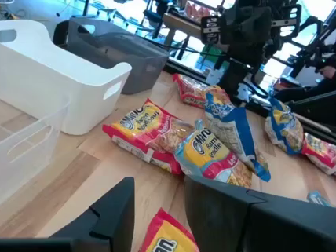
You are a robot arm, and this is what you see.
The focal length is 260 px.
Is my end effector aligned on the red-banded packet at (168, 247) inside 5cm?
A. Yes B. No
B.
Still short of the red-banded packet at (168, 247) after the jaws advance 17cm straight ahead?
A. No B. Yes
A.
